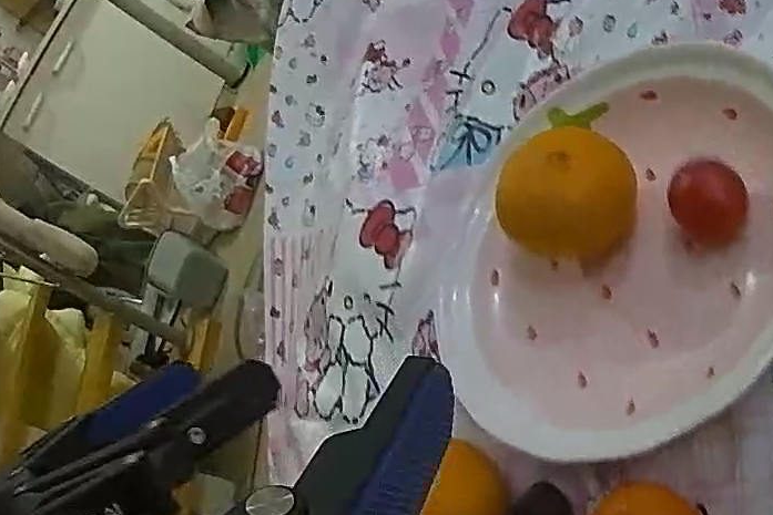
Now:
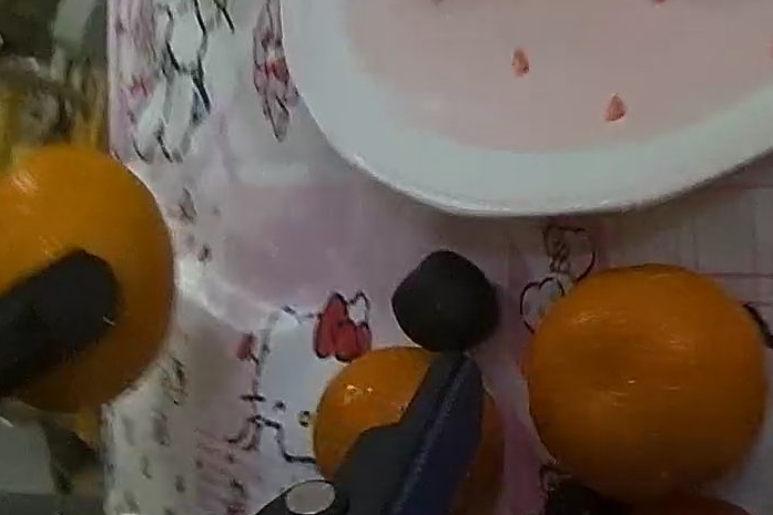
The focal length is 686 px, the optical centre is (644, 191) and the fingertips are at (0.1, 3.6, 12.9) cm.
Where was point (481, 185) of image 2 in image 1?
[562, 445]
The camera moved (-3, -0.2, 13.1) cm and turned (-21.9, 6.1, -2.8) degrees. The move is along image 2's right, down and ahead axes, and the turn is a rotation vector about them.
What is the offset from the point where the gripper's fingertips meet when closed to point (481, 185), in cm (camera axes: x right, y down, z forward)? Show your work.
In image 1: (562, 445)
Lens distortion: too large to triangulate
Estimated depth ≈ 12.8 cm
Right of the camera = (x - centre x) * depth / focal length = (481 - 644) * 12.8 / 686 = -3.0 cm
Down from the camera = (y - centre y) * depth / focal length = (185 - 191) * 12.8 / 686 = -0.1 cm
From the fingertips = (right, down, depth) - fingertips = (-3.0, -0.1, 12.8) - (0.1, 3.6, 12.9) = (-3.1, -3.7, -0.1) cm
Would the fingertips close on that exact spot? no
